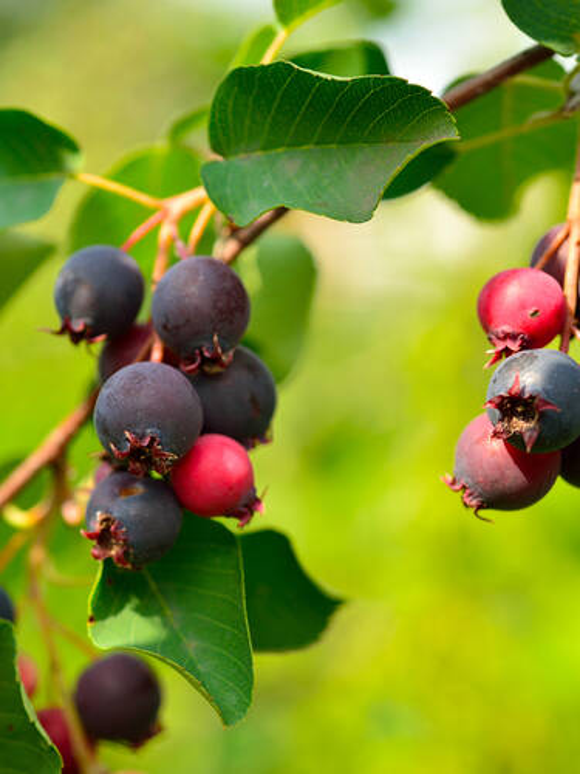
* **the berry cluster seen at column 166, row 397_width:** 1.9 cm
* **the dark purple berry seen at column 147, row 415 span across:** 1.1 cm
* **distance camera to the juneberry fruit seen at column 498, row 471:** 14.3 cm
